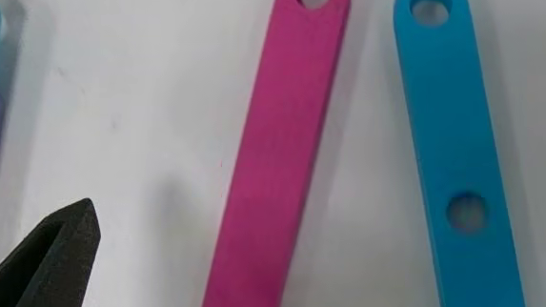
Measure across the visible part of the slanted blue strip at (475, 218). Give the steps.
True size ≈ 1.8 cm
Edge pixels: (429, 227), (507, 213)
Apparent size = √((507 - 429)² + (227 - 213)²) = 79 px
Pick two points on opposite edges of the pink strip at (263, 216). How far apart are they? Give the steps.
True size ≈ 1.8 cm
Edge pixels: (225, 208), (299, 225)
Apparent size = √((299 - 225)² + (225 - 208)²) = 76 px
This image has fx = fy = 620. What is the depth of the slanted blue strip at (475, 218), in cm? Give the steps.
Distance = focal length · true size / apparent size = 620 · 1.8 / 79 = 14.1 cm
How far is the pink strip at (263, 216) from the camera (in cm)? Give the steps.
Distance = focal length · true size / apparent size = 620 · 1.8 / 76 = 14.7 cm
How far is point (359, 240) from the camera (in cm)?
15.3
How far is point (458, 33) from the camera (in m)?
0.15
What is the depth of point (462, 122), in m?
0.14
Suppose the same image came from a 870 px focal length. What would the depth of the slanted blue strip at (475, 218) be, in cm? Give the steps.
Distance = focal length · true size / apparent size = 870 · 1.8 / 79 = 19.8 cm
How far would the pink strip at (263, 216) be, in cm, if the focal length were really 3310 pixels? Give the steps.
Distance = focal length · true size / apparent size = 3310 · 1.8 / 76 = 78.4 cm
